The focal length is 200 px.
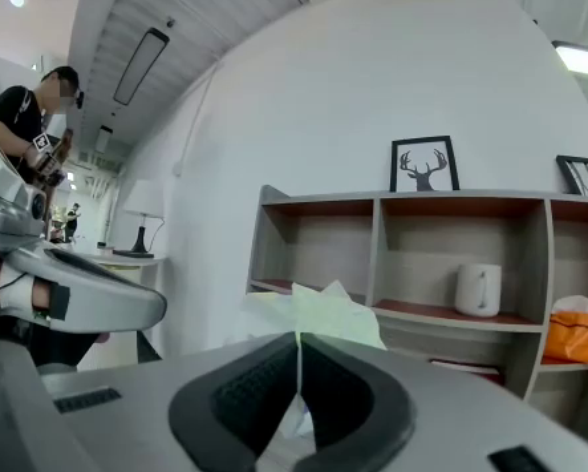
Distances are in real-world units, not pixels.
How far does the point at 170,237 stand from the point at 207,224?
0.43 m

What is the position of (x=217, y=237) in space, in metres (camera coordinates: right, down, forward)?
(-0.335, 0.005, 0.850)

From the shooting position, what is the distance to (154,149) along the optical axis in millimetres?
1879

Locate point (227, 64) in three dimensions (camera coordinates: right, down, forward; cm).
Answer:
(-54.7, -136.5, 129.3)

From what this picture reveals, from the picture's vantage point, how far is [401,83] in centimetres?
49.2

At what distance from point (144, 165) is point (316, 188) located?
8.022 ft

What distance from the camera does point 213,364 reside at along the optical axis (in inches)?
2.58

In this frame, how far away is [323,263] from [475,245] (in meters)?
0.38

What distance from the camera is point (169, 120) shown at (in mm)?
1833

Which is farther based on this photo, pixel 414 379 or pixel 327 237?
pixel 327 237

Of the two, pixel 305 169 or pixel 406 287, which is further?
pixel 305 169

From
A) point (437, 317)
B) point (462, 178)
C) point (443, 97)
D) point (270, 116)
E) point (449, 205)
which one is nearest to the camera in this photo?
point (437, 317)

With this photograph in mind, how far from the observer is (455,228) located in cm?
36.7

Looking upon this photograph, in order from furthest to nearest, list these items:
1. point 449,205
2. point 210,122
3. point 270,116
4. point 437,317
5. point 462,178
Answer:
point 210,122, point 270,116, point 462,178, point 449,205, point 437,317

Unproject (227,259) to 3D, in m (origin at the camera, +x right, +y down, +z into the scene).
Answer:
(-0.265, 0.095, 0.781)

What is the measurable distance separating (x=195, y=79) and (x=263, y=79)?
143.7 cm

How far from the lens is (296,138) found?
2.257 feet

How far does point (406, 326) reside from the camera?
15.42 inches

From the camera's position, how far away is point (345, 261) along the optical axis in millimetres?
510

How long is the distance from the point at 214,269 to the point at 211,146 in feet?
2.28

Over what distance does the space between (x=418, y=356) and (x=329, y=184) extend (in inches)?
20.01

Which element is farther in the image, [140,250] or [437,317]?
[140,250]

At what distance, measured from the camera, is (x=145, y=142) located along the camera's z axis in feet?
7.79
